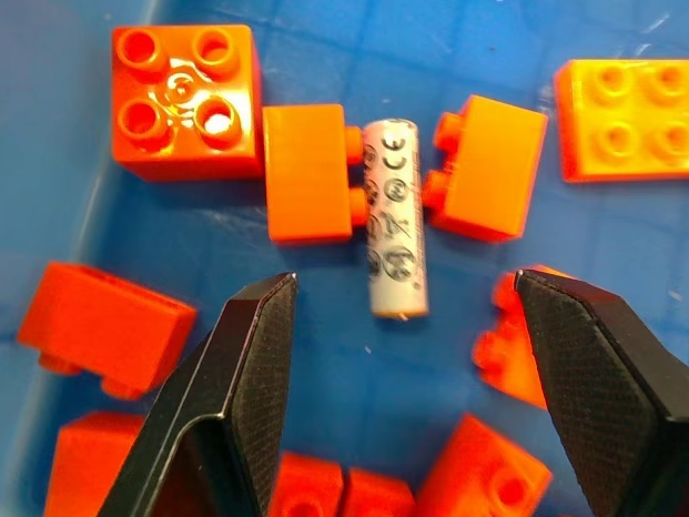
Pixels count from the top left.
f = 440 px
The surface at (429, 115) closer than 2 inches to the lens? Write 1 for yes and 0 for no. 0
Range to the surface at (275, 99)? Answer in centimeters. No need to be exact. About 12 centimeters.
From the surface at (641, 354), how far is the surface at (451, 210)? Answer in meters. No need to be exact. About 0.05 meters.
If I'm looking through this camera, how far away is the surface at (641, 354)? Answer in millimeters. About 65 millimeters.
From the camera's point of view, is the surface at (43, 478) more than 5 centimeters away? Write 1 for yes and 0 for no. 1
